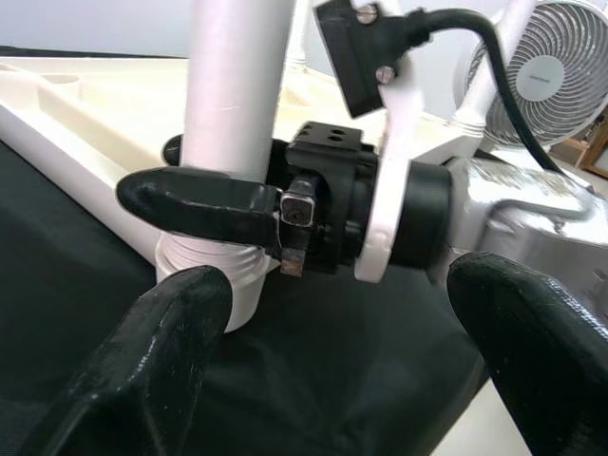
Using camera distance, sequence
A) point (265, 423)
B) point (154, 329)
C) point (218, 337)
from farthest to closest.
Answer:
point (265, 423) > point (218, 337) > point (154, 329)

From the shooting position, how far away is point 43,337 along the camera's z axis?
0.569ft

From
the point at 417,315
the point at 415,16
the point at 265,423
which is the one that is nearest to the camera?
the point at 415,16

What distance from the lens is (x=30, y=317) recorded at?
0.591ft

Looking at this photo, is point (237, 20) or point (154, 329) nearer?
point (154, 329)

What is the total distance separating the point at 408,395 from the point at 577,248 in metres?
0.12

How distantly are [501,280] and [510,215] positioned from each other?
0.07 meters

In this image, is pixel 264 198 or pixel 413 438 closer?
pixel 264 198

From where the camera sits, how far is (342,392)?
0.20 metres

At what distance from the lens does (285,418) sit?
0.575ft

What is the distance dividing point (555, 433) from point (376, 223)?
0.09 m

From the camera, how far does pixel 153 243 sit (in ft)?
0.71

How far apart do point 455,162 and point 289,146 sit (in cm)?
7.0

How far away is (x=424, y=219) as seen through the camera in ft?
0.47

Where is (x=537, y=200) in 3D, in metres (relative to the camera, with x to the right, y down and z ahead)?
(0.081, -0.010, 0.136)

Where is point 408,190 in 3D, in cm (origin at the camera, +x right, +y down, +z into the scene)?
(3.8, -1.5, 14.6)

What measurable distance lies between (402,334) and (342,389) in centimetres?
6.3

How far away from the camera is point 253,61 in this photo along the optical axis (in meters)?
0.14

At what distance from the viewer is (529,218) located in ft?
0.43

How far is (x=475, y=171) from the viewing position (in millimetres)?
146

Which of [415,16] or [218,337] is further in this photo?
[415,16]

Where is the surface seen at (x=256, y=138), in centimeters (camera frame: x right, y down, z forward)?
(-2.1, -3.7, 15.4)

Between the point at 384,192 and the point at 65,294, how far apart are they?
0.553 feet
